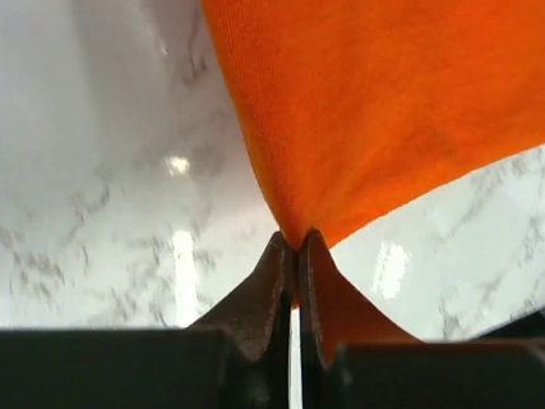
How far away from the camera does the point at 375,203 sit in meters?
0.175

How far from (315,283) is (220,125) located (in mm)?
72

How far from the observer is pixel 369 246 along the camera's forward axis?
0.222 metres

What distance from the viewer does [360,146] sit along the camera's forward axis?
15.8cm

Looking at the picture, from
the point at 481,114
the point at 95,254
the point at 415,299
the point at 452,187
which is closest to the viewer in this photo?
the point at 95,254

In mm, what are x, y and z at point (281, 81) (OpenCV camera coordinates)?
(3, -34, 137)

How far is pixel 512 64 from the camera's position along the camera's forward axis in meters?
0.179

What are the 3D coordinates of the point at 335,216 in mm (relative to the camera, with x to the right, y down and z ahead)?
(20, 4, 161)

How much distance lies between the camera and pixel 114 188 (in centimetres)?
15.3

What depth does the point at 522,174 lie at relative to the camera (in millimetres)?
245

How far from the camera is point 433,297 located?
0.894 ft

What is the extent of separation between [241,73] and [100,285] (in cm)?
8.7

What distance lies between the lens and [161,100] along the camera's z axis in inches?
5.64

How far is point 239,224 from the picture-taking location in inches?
7.17

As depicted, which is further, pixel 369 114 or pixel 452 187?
pixel 452 187

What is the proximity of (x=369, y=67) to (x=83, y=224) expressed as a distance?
0.099 metres

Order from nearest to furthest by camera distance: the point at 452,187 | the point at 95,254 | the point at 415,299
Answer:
the point at 95,254
the point at 452,187
the point at 415,299

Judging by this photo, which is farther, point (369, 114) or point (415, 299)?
point (415, 299)

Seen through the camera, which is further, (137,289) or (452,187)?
(452,187)

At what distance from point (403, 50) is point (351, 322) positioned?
0.102m

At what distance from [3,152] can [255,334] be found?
0.308ft

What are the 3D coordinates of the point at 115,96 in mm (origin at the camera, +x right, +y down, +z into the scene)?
(-43, -29, 137)

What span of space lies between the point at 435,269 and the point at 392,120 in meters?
0.122
